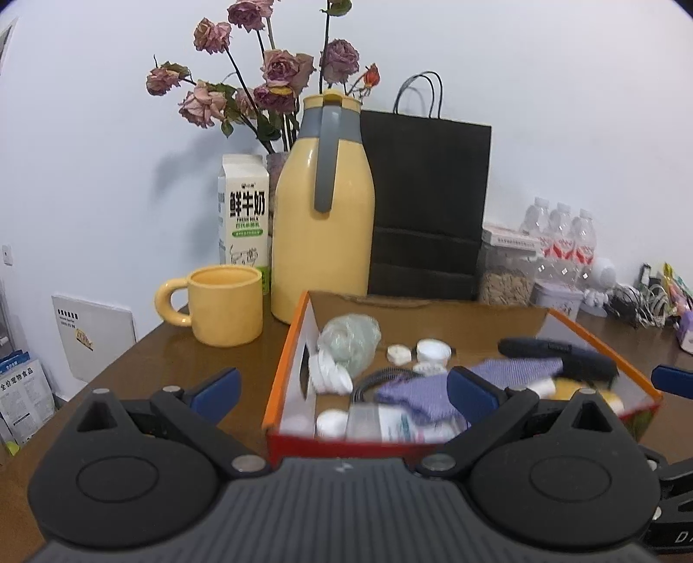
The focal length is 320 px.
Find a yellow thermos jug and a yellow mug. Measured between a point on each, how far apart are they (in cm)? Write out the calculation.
Yellow thermos jug: pixel (325, 194), depth ≈ 35.3 cm
Yellow mug: pixel (225, 296), depth ≈ 34.4 cm
Gap across the image ≈ 16.0 cm
Depth gap = 35.3 − 34.4 = 0.9 cm
Total distance = √(gap across the image² + depth gap²) = √(16.0² + 0.9²) = 16.0 cm
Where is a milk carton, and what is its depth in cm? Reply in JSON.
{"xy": [244, 179], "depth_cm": 46.2}
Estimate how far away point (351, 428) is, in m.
0.193
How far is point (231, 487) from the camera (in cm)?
4.9
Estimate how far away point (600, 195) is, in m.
0.557
